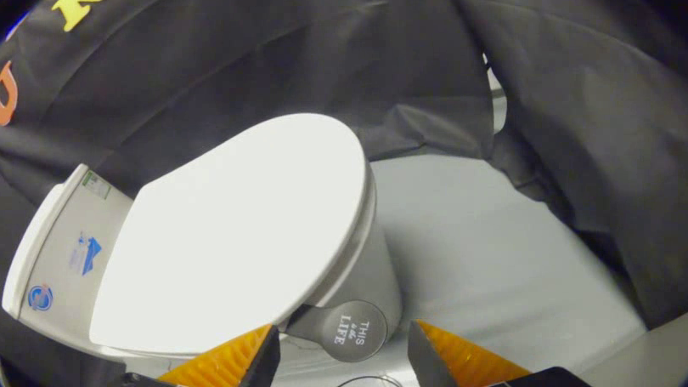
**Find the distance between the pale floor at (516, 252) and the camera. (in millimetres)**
530

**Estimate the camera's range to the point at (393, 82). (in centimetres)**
85.2

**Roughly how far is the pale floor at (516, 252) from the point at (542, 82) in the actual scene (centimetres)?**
43.8

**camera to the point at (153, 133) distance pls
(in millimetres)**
817

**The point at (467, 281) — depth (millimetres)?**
516

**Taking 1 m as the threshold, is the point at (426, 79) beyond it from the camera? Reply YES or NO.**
NO

